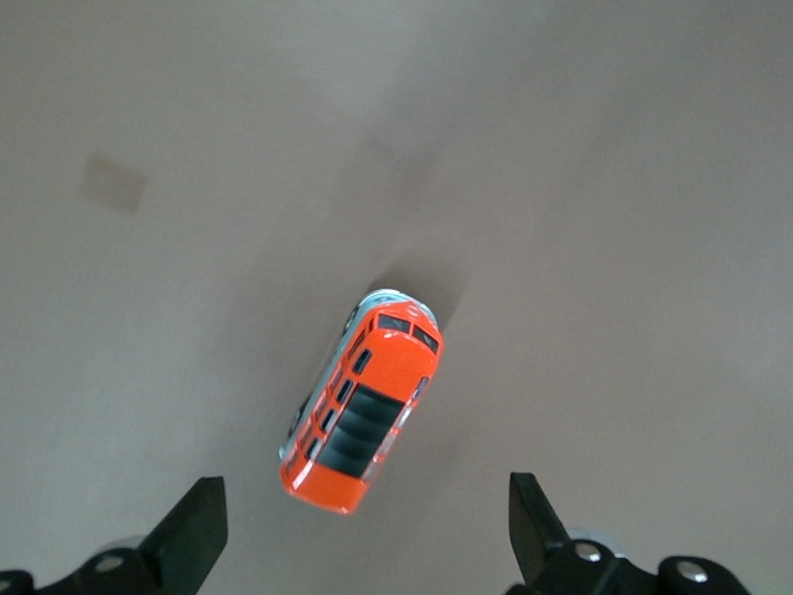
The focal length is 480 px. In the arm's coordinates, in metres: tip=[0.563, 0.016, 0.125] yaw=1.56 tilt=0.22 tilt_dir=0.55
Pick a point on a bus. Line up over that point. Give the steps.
Bus: pixel (363, 403)
Going straight down, the gripper lands at: (361, 386)
Error right in the picture ≈ 0.000 m
Error up in the picture ≈ -0.009 m
Picture right, in the arm's axes = (cos(yaw), sin(yaw)) = (cos(1.56), sin(1.56)) = (0.011, 1.000)
Picture up, in the arm's axes = (-sin(yaw), cos(yaw)) = (-1.000, 0.011)
Move = error right × picture right + error up × picture up = 0.000 × (0.011, 1.000) + (-0.009) × (-1.000, 0.011) = (0.009, 0.000) m
Target = tip + move = (0.563, 0.016) + (0.009, 0.000) = (0.572, 0.016) m
Distance to move = √(0.009² + 0.000²) = 0.009 m
Lined up before moving (within 0.02 m)? 0.009 < 0.02, so yes
